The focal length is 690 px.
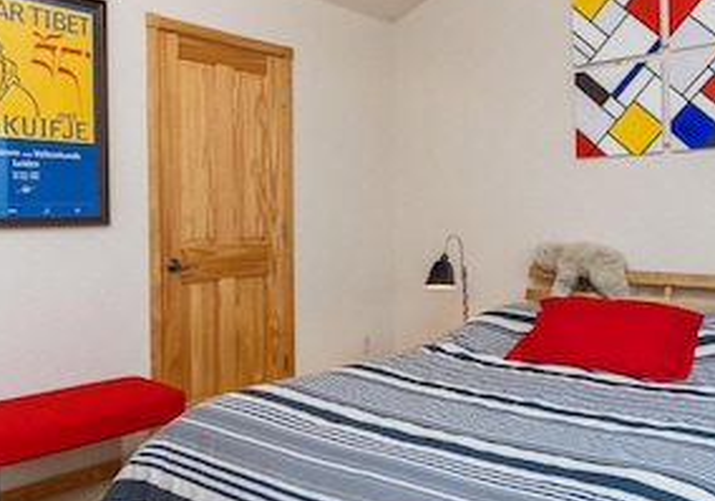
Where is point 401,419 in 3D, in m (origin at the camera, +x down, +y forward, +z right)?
(0.48, 1.97, 0.13)

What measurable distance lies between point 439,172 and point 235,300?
1.46 m

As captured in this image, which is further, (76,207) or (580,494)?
(76,207)

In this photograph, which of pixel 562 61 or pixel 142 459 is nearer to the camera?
pixel 142 459

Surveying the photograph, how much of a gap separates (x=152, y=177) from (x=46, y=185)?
0.51 meters

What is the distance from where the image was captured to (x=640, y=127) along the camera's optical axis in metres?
3.34

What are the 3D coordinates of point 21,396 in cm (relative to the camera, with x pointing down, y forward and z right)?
(60, 288, -136)

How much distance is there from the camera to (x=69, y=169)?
2.99 meters

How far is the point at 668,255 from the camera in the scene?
10.8 feet

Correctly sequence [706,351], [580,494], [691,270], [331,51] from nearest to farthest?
1. [580,494]
2. [706,351]
3. [691,270]
4. [331,51]

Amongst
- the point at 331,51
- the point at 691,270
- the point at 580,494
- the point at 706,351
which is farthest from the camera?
the point at 331,51

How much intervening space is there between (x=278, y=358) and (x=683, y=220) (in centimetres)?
223

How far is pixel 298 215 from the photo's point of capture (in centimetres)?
396

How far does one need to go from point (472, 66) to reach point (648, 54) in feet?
3.41

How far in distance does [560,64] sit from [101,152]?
233cm

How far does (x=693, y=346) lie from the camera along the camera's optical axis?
259cm

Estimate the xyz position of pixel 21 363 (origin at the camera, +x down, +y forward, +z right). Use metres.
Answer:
(0.46, 2.90, -1.37)

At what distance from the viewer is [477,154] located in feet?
13.2

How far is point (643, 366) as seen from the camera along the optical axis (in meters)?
2.47

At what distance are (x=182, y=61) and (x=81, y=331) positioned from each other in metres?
1.37

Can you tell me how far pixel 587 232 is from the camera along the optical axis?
3.55 metres

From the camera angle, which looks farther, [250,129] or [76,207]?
[250,129]

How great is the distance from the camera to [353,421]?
77.2 inches
